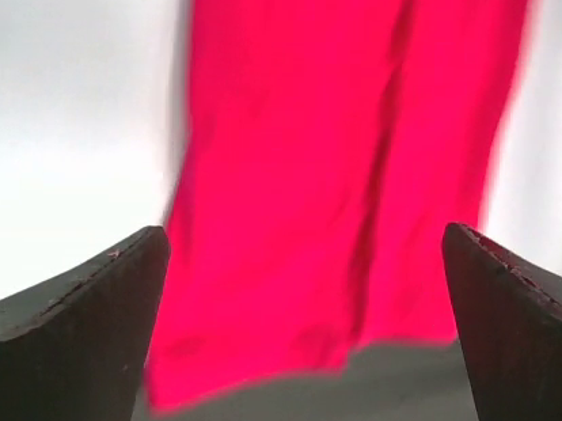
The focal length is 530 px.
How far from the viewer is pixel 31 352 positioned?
81 mm

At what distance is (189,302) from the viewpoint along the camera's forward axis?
27.9cm

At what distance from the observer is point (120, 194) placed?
9.90 inches

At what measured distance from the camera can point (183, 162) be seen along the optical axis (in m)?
0.257

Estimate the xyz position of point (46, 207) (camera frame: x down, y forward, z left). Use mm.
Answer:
(-2, 240, 104)

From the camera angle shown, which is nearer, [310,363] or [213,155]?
[213,155]

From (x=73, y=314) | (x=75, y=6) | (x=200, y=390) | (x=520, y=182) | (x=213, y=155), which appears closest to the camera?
(x=73, y=314)

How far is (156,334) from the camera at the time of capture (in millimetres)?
277

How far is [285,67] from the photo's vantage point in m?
0.258

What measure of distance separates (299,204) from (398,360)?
0.152 metres

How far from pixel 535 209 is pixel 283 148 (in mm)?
217

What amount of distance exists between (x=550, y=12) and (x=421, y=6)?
106 millimetres

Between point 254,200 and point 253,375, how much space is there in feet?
0.352

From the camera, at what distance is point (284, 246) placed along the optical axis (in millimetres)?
292

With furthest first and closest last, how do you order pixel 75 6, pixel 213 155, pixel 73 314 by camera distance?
pixel 213 155
pixel 75 6
pixel 73 314

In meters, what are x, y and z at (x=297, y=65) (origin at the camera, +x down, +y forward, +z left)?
(-0.072, 0.261, -0.009)

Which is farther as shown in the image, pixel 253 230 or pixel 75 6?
pixel 253 230

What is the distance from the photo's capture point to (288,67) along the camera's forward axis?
259 millimetres

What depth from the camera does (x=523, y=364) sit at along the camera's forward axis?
9.5 cm

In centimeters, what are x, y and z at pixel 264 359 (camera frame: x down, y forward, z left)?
(8.5, 31.3, 0.9)

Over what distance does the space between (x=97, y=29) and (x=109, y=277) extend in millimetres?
150

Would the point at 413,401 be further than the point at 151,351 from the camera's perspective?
Yes

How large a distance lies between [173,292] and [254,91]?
108mm
